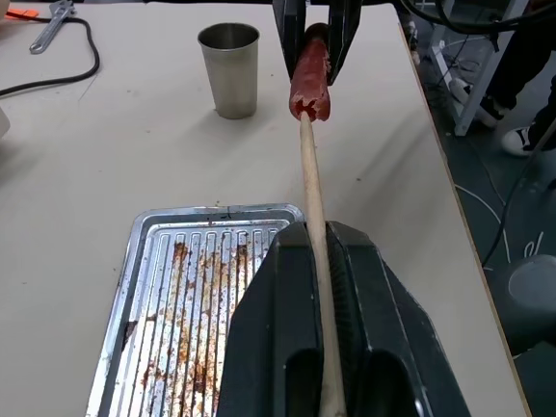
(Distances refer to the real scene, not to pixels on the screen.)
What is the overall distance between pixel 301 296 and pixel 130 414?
207 mm

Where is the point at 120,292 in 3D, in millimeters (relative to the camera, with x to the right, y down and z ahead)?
(-111, 59, 268)

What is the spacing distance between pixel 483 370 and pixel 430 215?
12.7 centimetres

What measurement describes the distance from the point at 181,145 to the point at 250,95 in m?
0.088

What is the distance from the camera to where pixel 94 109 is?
43.6 cm

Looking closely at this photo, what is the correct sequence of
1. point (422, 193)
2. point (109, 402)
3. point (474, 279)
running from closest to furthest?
point (109, 402), point (474, 279), point (422, 193)

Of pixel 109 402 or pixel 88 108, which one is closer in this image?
pixel 109 402

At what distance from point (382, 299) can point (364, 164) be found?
0.305 m

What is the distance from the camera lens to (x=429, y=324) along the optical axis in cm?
6.3

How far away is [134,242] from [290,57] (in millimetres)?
197

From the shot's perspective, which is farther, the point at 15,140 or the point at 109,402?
the point at 15,140

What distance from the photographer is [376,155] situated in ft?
1.196

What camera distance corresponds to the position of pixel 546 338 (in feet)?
1.263

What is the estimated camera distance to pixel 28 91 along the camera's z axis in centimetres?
46.4

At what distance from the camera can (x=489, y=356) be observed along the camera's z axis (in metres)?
0.234

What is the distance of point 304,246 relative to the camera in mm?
77

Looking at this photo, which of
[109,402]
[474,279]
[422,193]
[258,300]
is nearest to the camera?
[258,300]

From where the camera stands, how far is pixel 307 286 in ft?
0.220

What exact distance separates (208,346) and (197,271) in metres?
0.060

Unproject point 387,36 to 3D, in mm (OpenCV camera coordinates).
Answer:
(156, -247, 534)

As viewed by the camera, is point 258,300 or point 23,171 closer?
point 258,300

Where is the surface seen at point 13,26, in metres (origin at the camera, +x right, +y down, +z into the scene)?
(-0.409, -0.282, 0.588)

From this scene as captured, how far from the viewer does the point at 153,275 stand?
0.283m
